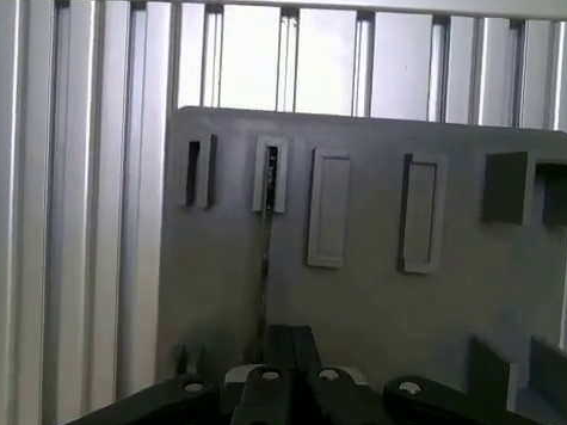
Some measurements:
From the viewpoint of this photo, pixel (28, 266) is 0.240 meters away.
The camera is separated from pixel (143, 386) by 0.247 meters.
Measured from the camera, pixel (19, 172) is 0.238 meters away.
From the viewpoint of this photo, pixel (381, 344) is 0.247 meters away.
Along the camera's viewing axis, pixel (31, 145) is 0.237 meters out.
Pixel (207, 38) has a depth from the camera of 0.242 meters.
